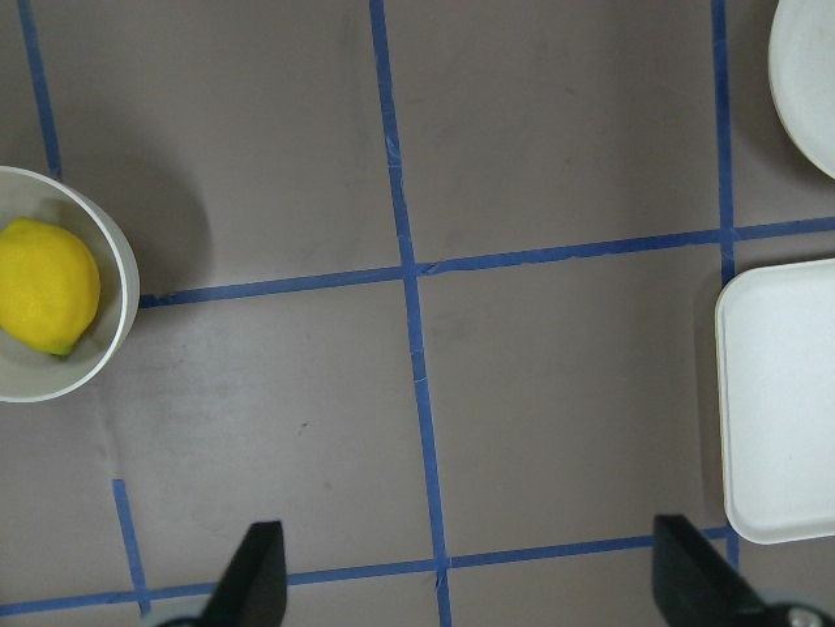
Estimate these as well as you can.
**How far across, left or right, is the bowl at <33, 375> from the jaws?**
28.3 cm left.

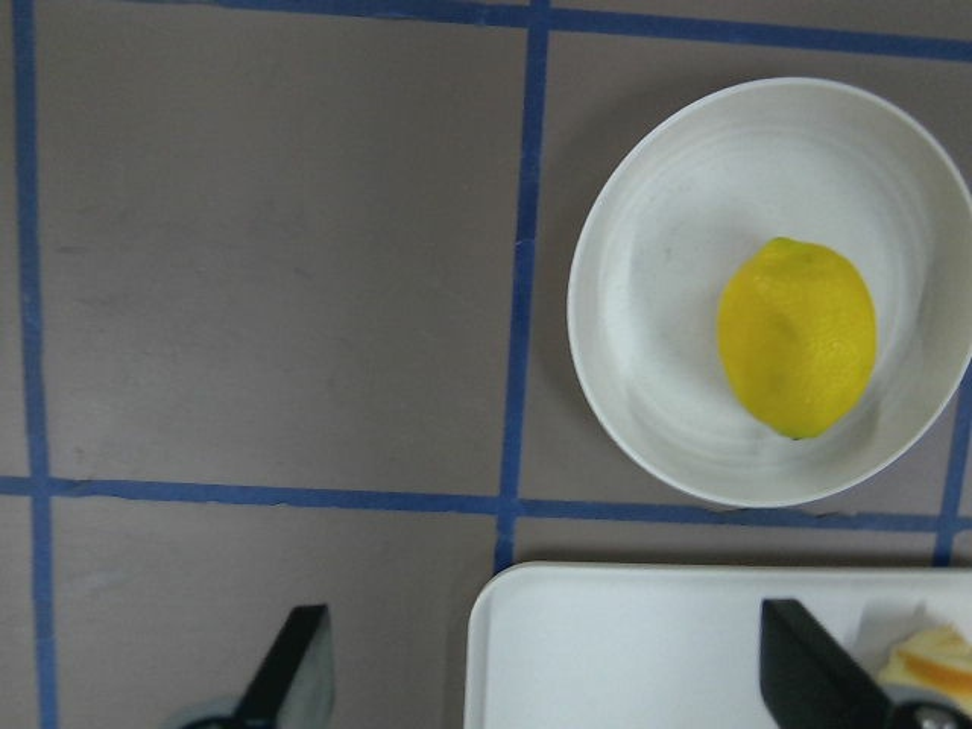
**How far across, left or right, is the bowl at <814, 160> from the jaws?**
14.2 cm right.

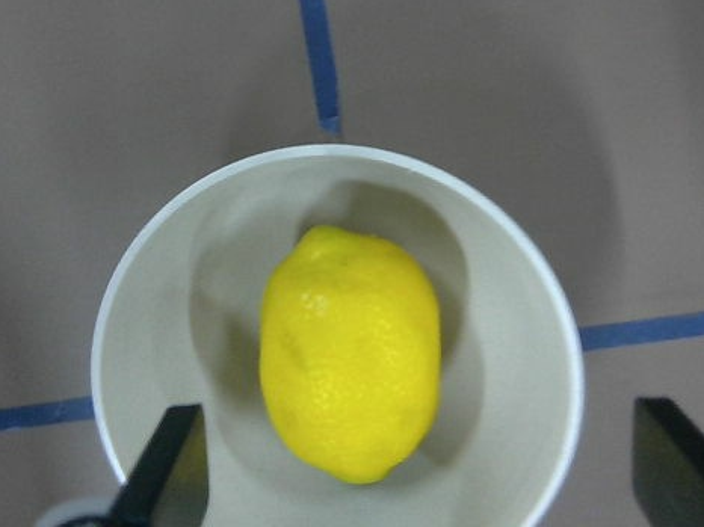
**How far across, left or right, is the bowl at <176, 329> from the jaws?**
7.9 cm left.

